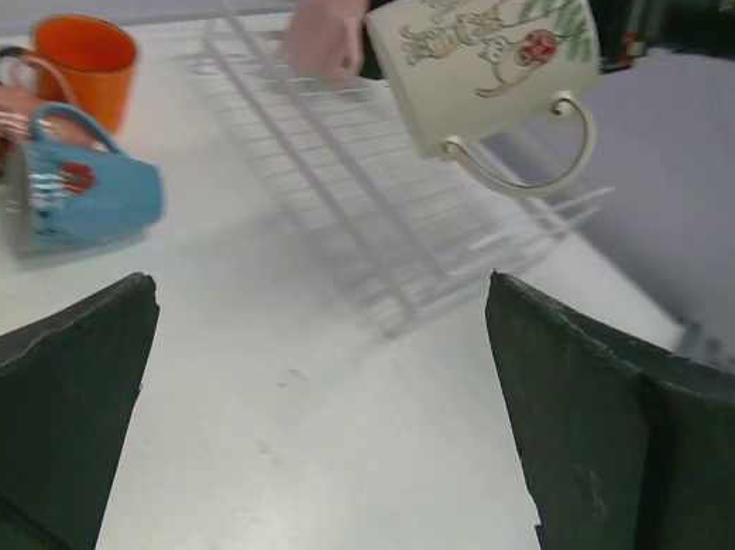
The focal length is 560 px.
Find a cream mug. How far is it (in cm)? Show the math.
Position in the image: (488, 48)
Endpoints: (408, 127), (597, 39)
Apparent size = √((597 − 408)² + (127 − 39)²) = 208 px
Actual size ≈ 11.5 cm
Distance from the camera = focal length × actual size / apparent size = 560 × 11.5 / 208 = 31.0 cm
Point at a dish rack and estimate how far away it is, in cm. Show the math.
Position in the image: (411, 239)
Endpoints: (201, 41), (510, 271)
Apparent size = √((510 − 201)² + (271 − 41)²) = 385 px
Actual size ≈ 44.8 cm
Distance from the camera = focal length × actual size / apparent size = 560 × 44.8 / 385 = 65.2 cm
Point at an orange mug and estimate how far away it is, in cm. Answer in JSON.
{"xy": [93, 55], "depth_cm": 53.3}
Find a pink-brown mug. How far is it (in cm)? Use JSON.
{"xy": [323, 35], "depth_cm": 63.0}
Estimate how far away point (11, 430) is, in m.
0.08
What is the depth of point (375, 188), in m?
0.62
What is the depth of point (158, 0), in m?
0.72
